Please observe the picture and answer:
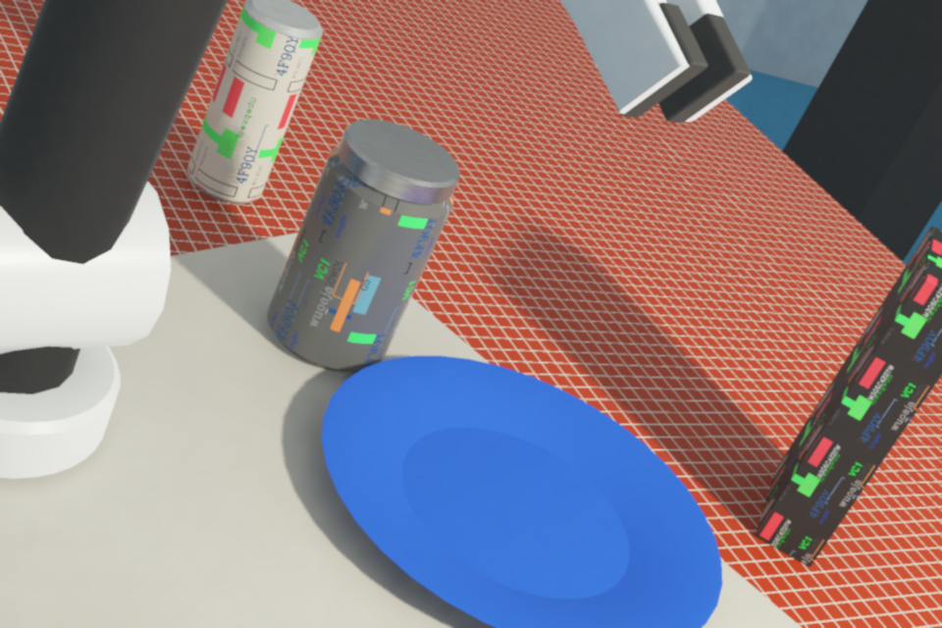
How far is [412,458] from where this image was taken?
83.5 cm

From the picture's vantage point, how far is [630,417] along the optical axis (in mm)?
981

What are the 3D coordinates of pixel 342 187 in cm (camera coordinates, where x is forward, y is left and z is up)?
(82.6, 7.1, 7.0)

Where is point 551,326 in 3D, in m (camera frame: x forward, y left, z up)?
(1.043, -0.057, -0.009)

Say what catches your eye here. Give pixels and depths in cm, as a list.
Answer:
- plate (518, 498): 84.3 cm
- jar (363, 245): 83.3 cm

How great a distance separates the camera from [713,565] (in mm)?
842

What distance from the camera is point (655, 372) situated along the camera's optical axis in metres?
1.047

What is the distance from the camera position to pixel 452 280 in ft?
3.415

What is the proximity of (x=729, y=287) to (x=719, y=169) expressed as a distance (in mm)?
255

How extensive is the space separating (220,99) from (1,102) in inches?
6.01

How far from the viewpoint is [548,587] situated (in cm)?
78.8

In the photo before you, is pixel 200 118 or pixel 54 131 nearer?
pixel 54 131

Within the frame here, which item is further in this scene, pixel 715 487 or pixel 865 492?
pixel 865 492

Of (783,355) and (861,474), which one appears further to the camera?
(783,355)

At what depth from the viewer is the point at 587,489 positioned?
87.9 cm

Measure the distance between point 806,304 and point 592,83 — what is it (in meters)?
0.371

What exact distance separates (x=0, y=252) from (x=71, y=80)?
0.285 feet

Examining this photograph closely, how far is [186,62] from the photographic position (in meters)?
0.612
